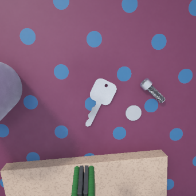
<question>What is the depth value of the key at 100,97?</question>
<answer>From the lens, the key at 100,97 is about 9 inches away.</answer>
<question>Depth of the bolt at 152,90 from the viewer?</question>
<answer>The bolt at 152,90 appears at a camera distance of 9 inches.</answer>
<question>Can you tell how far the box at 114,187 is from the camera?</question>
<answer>From the lens, the box at 114,187 is about 9 inches away.</answer>
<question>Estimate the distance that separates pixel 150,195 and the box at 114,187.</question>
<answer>From pixel 150,195 to the box at 114,187 it is 2 inches.</answer>
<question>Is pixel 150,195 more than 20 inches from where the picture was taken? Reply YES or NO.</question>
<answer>NO</answer>
